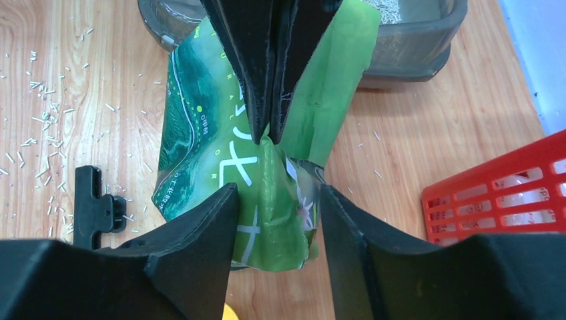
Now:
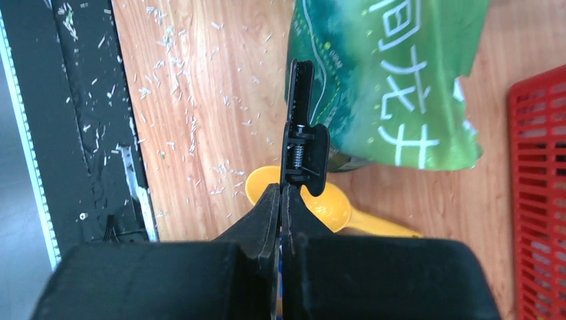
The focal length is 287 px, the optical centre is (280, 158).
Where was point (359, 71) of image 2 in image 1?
hidden
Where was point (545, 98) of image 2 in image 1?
[452, 204]
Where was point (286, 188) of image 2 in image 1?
moved
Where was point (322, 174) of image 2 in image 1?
moved
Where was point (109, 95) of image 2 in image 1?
out of view
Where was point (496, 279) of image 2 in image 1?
out of view
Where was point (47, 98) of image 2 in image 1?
out of view
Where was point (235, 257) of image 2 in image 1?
on the gripper
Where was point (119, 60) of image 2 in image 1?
out of view
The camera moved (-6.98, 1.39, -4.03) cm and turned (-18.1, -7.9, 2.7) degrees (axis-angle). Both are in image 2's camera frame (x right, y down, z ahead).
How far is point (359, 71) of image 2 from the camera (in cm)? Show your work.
In image 1: hidden, so can't triangulate
Depth by eye ≈ 22.1 cm
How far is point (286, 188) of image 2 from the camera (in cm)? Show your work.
In image 1: it moved, so can't triangulate
Depth by eye ≈ 13.6 cm
